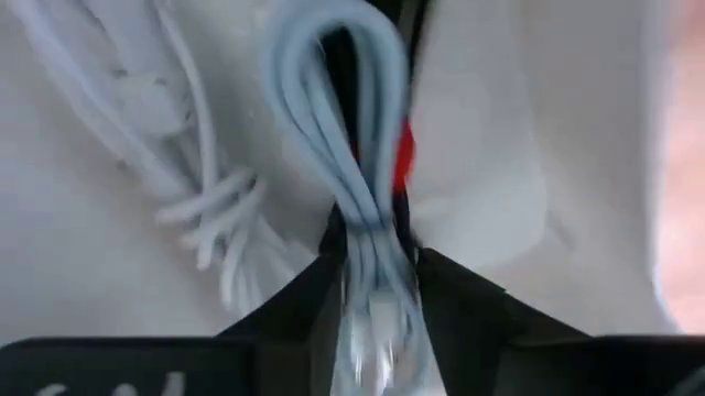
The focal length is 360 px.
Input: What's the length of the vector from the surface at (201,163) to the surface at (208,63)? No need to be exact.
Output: My estimate is 3 cm.
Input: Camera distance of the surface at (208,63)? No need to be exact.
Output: The depth is 9 cm.
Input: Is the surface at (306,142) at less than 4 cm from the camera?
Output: No.
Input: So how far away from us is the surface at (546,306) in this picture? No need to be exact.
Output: Its depth is about 18 cm.
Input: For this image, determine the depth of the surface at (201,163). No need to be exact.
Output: I'd say 11 cm.
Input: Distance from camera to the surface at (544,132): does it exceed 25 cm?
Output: No.
